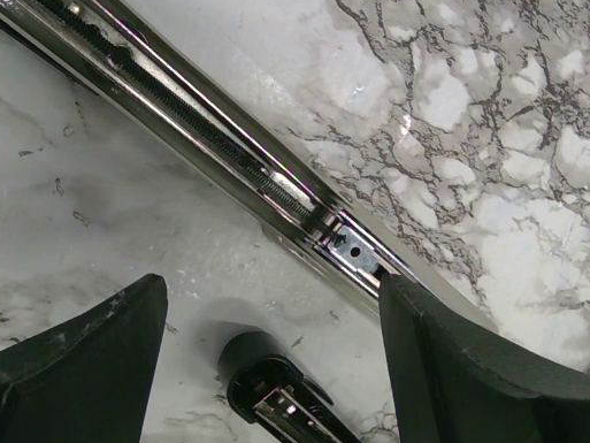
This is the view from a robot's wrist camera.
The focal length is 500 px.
From the look of it, the spot at (268, 386) is 177mm from the camera.
Along the camera's viewing axis, the spot at (51, 173) is 154mm out.
Of the two, the spot at (522, 200) and the spot at (93, 25), the one nearest the camera is the spot at (93, 25).
Along the camera's viewing axis, the spot at (108, 28) is 141mm out.
